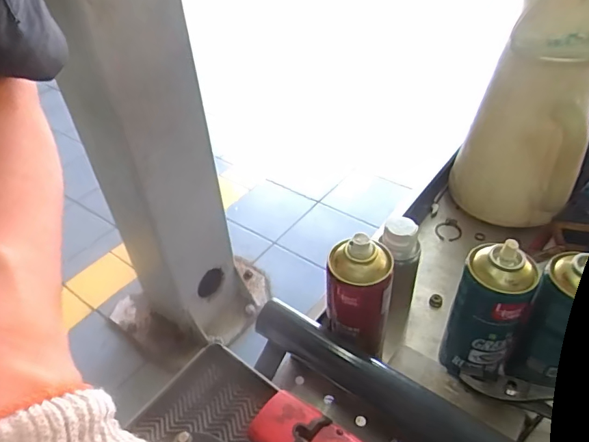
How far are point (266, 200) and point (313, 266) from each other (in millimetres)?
377

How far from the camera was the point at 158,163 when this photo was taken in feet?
3.326

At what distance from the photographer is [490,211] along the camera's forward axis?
0.679 metres

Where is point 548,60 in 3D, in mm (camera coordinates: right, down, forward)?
(301, -190, 529)

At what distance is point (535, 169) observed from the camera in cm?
60.0

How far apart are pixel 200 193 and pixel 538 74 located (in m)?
0.856

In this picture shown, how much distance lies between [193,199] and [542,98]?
84.8 centimetres

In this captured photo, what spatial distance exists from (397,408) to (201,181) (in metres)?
0.886

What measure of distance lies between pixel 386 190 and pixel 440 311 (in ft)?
5.312

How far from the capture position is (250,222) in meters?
1.766

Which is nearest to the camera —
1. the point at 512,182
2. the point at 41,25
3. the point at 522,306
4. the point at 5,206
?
the point at 5,206

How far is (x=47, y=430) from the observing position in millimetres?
139

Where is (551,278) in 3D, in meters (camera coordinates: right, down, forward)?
(0.234, 0.053, 0.407)

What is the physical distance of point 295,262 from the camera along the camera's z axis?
1.651m

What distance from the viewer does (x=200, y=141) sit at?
1.114 meters

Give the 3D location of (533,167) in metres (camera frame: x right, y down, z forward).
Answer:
(0.322, -0.072, 0.600)

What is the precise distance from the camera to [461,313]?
1.453 feet

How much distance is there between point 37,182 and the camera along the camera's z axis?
22.9 centimetres

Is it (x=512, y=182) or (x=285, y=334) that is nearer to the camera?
(x=285, y=334)

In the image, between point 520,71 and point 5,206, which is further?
point 520,71

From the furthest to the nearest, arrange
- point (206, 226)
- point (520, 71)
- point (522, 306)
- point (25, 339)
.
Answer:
point (206, 226)
point (520, 71)
point (522, 306)
point (25, 339)

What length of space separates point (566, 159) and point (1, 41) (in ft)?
1.915

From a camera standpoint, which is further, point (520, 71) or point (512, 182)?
point (512, 182)
